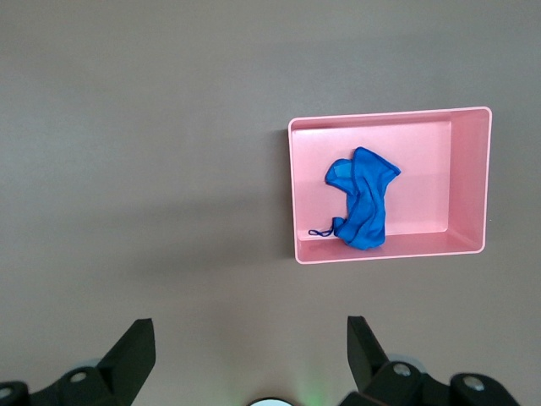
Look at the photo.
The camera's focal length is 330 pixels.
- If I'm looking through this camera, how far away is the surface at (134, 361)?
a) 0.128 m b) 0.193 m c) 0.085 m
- a
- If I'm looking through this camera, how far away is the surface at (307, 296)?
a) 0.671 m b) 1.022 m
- a
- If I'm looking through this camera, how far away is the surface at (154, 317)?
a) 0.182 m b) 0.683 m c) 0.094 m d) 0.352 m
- b
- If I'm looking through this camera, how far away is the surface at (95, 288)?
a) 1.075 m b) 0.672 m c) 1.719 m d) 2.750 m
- b
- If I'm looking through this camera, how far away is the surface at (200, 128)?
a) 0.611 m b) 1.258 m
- a
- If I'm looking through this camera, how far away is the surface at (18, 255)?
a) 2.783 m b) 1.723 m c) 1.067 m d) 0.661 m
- d
